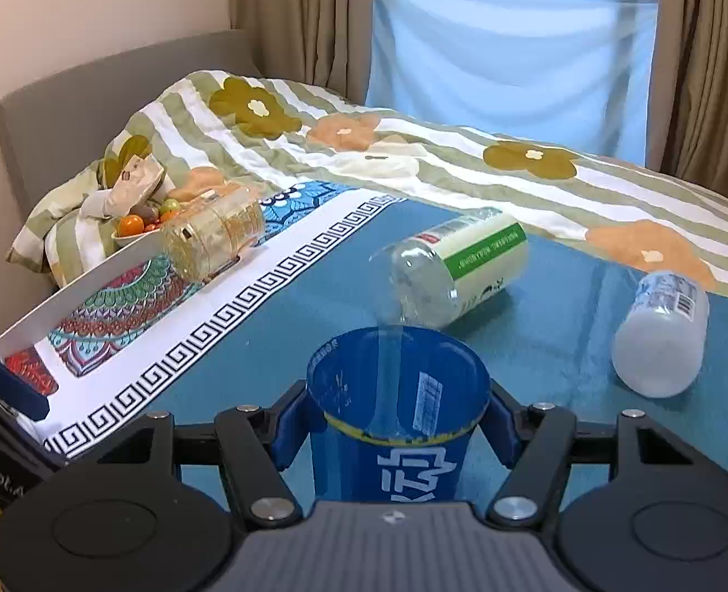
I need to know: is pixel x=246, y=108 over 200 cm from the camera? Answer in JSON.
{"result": false}
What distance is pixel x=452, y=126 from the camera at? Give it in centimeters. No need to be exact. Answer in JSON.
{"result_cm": 119}
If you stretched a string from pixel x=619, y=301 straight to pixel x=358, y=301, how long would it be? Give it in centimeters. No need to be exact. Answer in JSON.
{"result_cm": 22}
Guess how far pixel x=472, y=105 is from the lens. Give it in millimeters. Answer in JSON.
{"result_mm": 1483}
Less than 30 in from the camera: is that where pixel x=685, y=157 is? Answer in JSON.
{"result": false}
